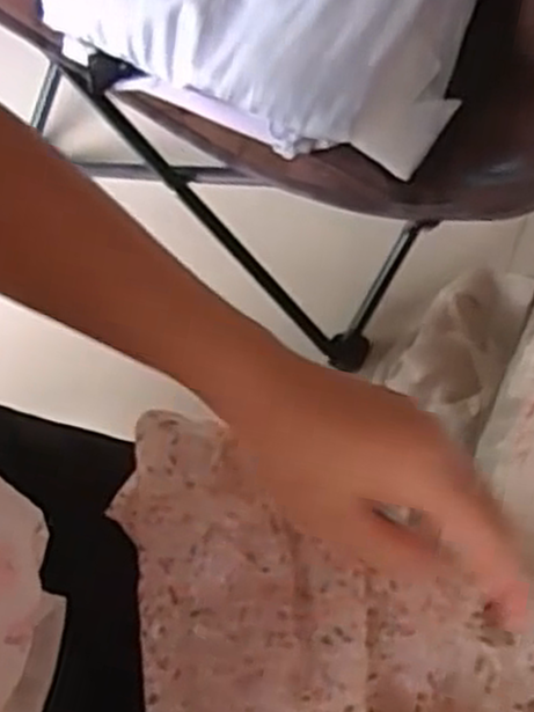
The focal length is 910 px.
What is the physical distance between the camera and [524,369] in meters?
0.680

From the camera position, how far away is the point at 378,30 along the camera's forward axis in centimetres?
58.9

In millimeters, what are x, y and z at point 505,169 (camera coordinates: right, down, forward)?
(147, -115, 589)

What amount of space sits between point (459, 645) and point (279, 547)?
100mm

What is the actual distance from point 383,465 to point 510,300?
67.4cm

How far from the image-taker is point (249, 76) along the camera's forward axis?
23.27 inches

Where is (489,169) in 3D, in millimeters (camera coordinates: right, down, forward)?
(139, -117, 597)

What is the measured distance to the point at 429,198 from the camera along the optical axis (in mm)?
623

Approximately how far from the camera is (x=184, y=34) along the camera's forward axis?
0.597 meters

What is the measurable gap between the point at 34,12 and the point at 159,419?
1.187 ft

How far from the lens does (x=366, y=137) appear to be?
0.593 meters

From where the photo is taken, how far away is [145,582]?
44.5 centimetres

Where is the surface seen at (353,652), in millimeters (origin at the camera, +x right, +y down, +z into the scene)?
(41, 141, 429)

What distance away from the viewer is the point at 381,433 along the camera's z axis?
14.30 inches

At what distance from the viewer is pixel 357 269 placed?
3.244ft

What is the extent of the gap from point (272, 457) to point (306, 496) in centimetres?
2.1
